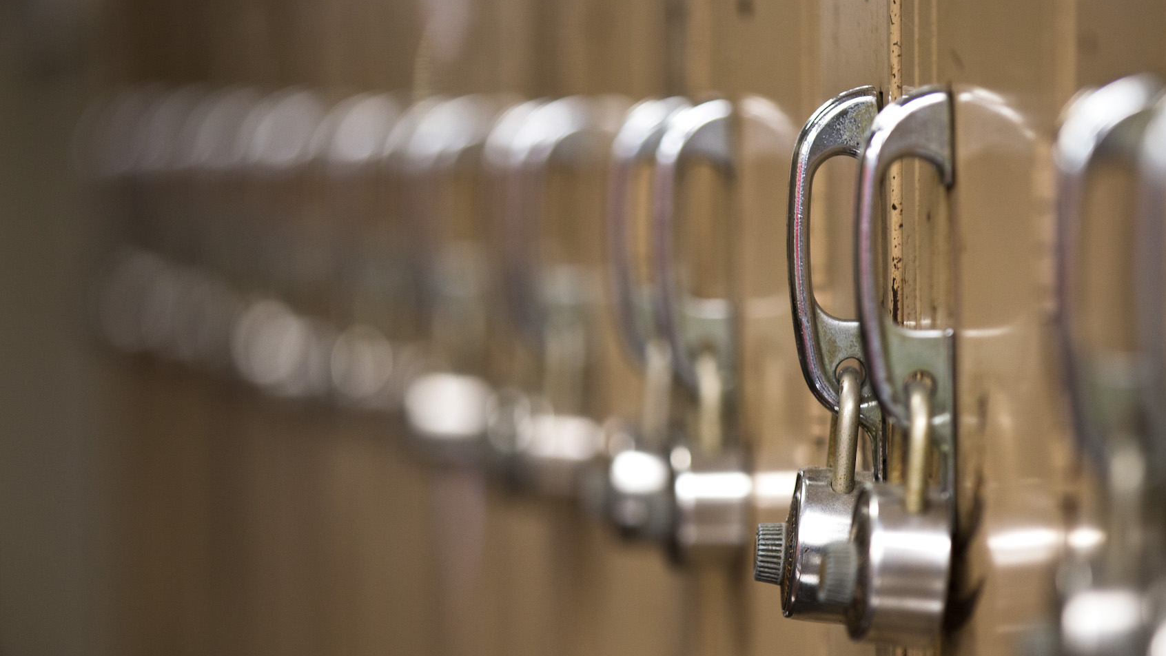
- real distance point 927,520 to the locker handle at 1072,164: 116 mm
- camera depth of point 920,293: 682 mm
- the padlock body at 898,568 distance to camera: 655 mm
